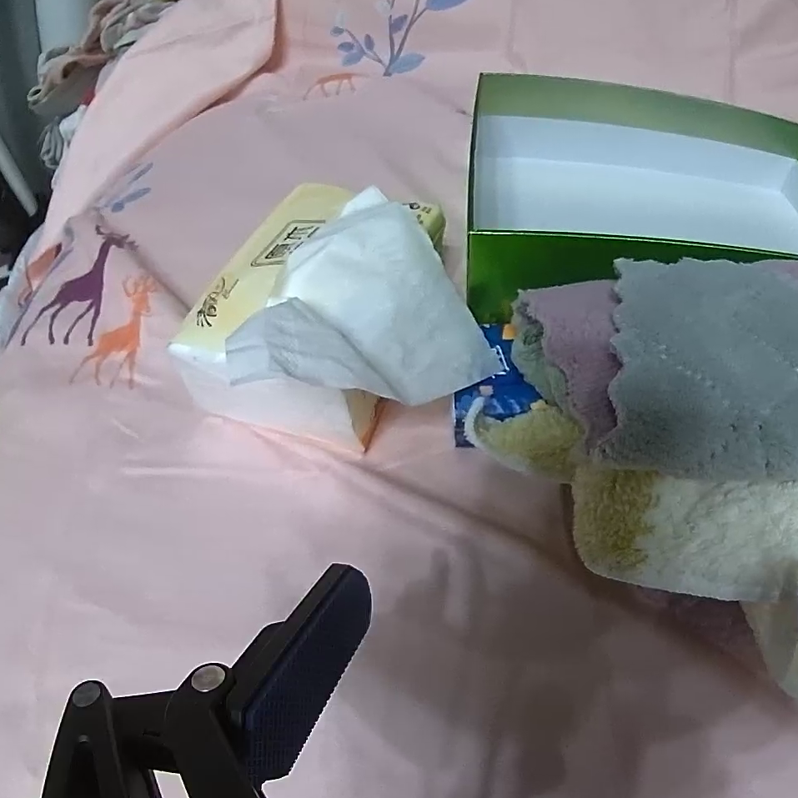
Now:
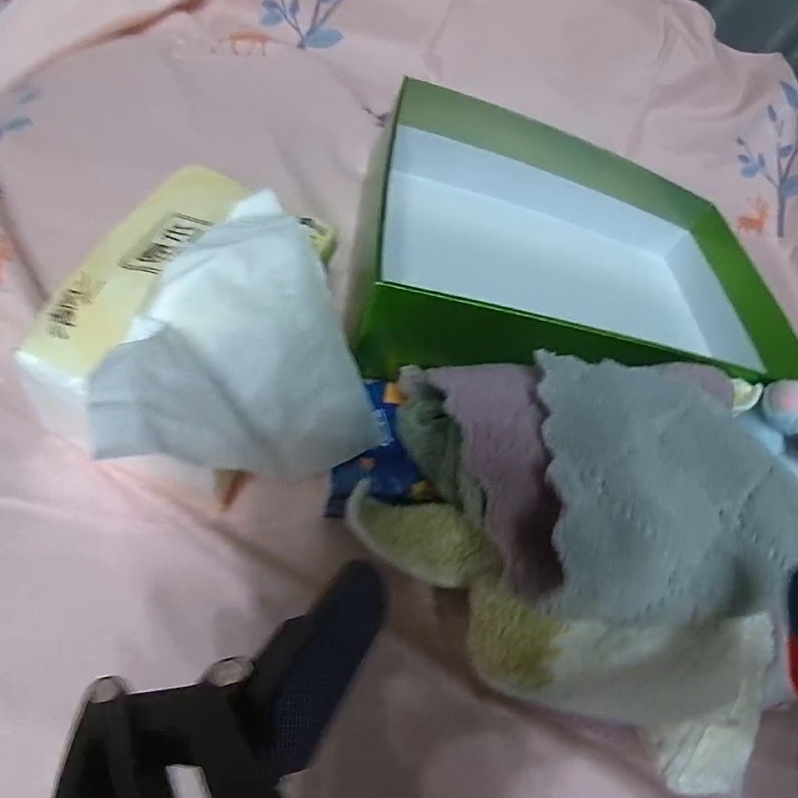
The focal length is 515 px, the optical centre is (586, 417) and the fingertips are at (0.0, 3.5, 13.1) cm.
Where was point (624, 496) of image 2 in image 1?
[686, 357]
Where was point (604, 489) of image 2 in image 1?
[668, 354]
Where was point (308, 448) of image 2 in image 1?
[428, 379]
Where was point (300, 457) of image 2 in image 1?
[421, 386]
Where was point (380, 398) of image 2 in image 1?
[498, 337]
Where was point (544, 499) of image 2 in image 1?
[612, 369]
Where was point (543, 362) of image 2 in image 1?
[621, 267]
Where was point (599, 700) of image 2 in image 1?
[694, 577]
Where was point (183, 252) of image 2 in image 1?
[303, 244]
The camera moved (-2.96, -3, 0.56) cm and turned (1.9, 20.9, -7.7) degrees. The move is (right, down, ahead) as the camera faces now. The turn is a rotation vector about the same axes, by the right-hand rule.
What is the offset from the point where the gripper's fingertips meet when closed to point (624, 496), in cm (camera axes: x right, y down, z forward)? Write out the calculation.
Match in image 1: (686, 357)
Lens distortion: small
Corrected for the turn = (686, 357) rotated by (-1.9, -20.9, 7.7) degrees = (503, 376)
Shift in x = 503 − 624 = -121 px
Pixels from centre = 503 − 586 = -83 px
Depth = (focal length × move right − pixels from centre × move ahead) / shift = (515 × (-2.96) − (-83) × 0.56) / (-121) = (-1524.4 − (-46.48)) / (-121) = -1477.92 / (-121) = 12.2 cm
Right of the camera = (x − centre x) × depth / focal length = (624 − 586) × 12.2 / 515 = 0.9 cm
Down from the camera = (y − centre y) × depth / focal length = (496 − 417) × 12.2 / 515 = 1.9 cm
Offset = (right, down, depth) − fingertips = (0.9, 1.9, 12.2) − (0.0, 3.5, 13.1) = (0.9, -1.6, -0.9) cm
Between the fingers? no
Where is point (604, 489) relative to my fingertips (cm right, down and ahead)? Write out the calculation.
Match in image 1: (668, 354)
Lens distortion: small
Corrected for the turn = (668, 354) rotated by (-1.9, -20.9, 7.7) degrees = (485, 370)
Shift in x = 485 − 604 = -119 px
Pixels from centre = 485 − 586 = -101 px
Depth = (focal length × move right − pixels from centre × move ahead) / shift = (515 × (-2.96) − (-101) × 0.56) / (-119) = (-1524.4 − (-56.56)) / (-119) = -1467.84 / (-119) = 12.3 cm
Right of the camera = (x − centre x) × depth / focal length = (604 − 586) × 12.3 / 515 = 0.4 cm
Down from the camera = (y − centre y) × depth / focal length = (489 − 417) × 12.3 / 515 = 1.7 cm
Offset = (right, down, depth) − fingertips = (0.4, 1.7, 12.3) − (0.0, 3.5, 13.1) = (0.4, -1.8, -0.8) cm
Between the fingers? no
